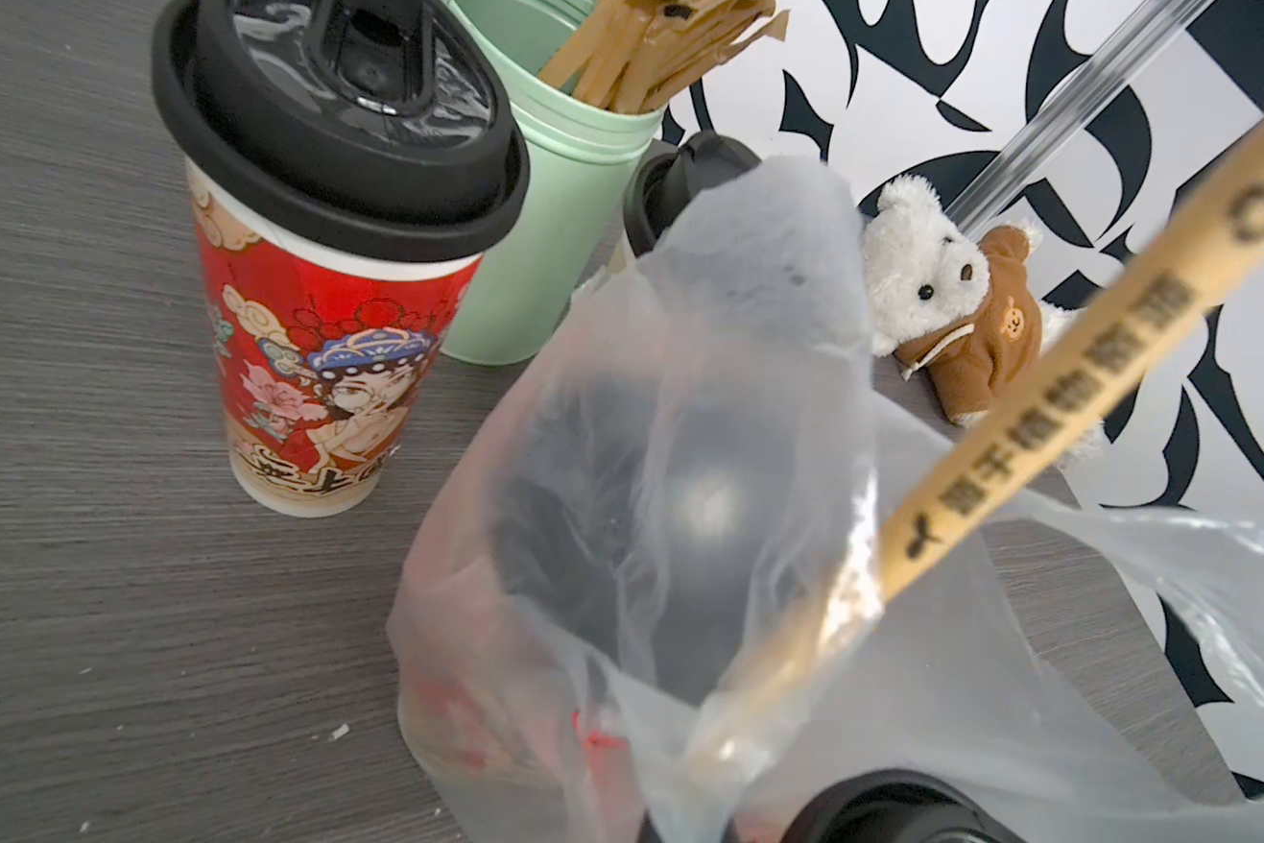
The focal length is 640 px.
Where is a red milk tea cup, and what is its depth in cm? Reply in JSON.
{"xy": [334, 107], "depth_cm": 14.7}
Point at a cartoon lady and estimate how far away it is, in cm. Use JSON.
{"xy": [366, 367], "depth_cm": 19.7}
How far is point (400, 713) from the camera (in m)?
0.250
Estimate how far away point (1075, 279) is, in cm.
75.1
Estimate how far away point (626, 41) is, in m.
0.242
